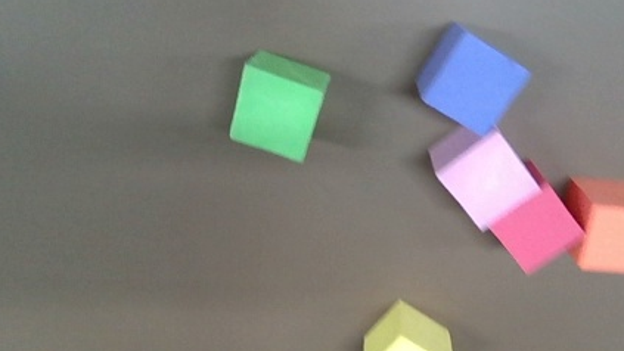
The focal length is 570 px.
- Reading this image like a line of English text, which would you reach first, the orange block near (x=618, y=216) or the purple block near (x=468, y=80)? Format: JSON
- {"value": "the purple block"}
- In 'from the camera, the green block near (x=281, y=98) is on the ___ of the orange block near (x=618, y=216)', which option is correct, right or left? Format: JSON
- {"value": "left"}
- With left and right reversed by mistake, which of the green block near (x=281, y=98) or the purple block near (x=468, y=80) would be picked as 'the one on the left'? Format: JSON
- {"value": "the purple block"}
- Which side should I shove the pink block near (x=481, y=168) from, left or right, so it slides out of the frame across the more distant side edge? Format: JSON
- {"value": "right"}
